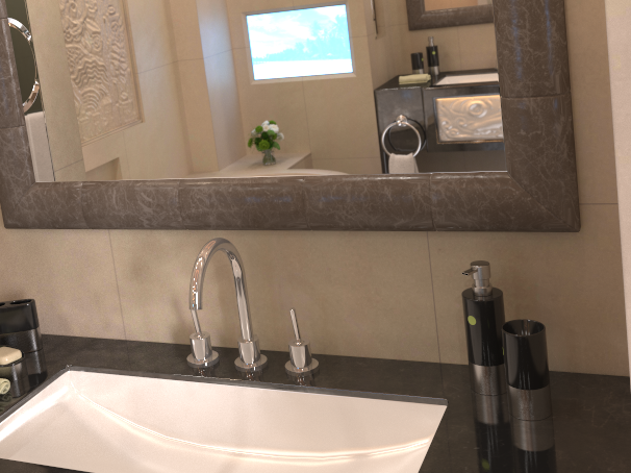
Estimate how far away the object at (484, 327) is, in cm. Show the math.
Opposite edges: (479, 260), (490, 395)
Real span ~ 21.6 cm
Span in the image = sqrt((490 - 479)**2 + (395 - 260)**2) = 135 px
Focal length ~ 920 px
Depth = focal length * real span / span in the image = 920 * 21.6 / 135 = 147.2 cm
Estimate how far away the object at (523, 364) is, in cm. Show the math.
Opposite edges: (523, 319), (531, 420)
Real span ~ 15.3 cm
Span in the image = sqrt((531 - 523)**2 + (420 - 319)**2) = 101 px
Depth = focal length * real span / span in the image = 920 * 15.3 / 101 = 139.4 cm
